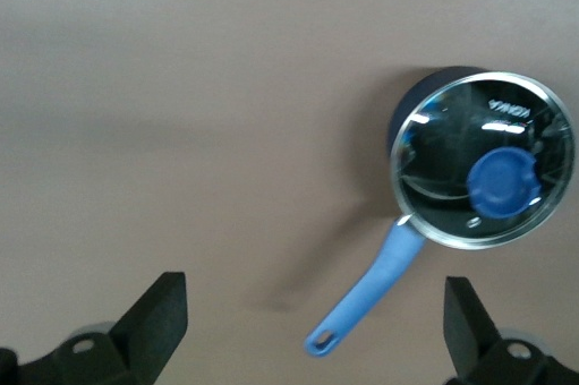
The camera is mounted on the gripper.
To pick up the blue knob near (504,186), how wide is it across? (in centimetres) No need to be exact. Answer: 6
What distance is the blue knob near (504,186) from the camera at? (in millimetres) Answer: 362
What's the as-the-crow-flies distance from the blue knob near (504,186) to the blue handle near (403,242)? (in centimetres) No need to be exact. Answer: 12
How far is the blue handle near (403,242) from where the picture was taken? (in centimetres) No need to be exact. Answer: 43
